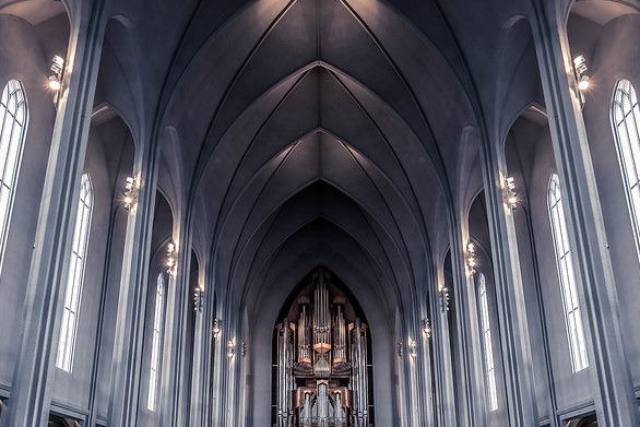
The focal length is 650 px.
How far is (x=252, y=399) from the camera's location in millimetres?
35283

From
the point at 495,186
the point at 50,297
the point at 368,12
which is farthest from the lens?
the point at 368,12

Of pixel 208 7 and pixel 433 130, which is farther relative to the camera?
pixel 433 130

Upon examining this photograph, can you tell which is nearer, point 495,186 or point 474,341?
point 495,186

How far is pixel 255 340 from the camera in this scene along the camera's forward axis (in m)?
36.3

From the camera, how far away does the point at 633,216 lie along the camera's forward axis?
553 inches

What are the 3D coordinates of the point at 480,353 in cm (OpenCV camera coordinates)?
(459, 400, 1855)

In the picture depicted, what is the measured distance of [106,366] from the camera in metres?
19.6

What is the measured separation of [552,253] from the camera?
1821cm

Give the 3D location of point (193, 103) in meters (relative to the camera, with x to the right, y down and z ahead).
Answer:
(-3.64, -3.19, 18.74)

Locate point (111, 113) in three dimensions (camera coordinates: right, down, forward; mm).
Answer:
(-5720, -2773, 17910)

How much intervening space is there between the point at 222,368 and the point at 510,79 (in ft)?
60.0

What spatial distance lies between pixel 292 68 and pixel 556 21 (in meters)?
10.4

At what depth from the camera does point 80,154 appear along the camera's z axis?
36.6ft

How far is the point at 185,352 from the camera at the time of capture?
22143 mm

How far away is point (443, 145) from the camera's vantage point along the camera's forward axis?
19867 mm

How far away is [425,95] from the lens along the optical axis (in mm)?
19106

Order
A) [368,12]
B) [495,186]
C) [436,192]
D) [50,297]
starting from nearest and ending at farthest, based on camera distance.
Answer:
[50,297]
[495,186]
[368,12]
[436,192]

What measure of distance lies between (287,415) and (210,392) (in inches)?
341

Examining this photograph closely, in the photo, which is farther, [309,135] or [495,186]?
[309,135]

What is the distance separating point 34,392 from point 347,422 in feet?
87.4

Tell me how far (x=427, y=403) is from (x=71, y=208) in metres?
19.9

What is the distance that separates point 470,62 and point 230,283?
55.6 ft
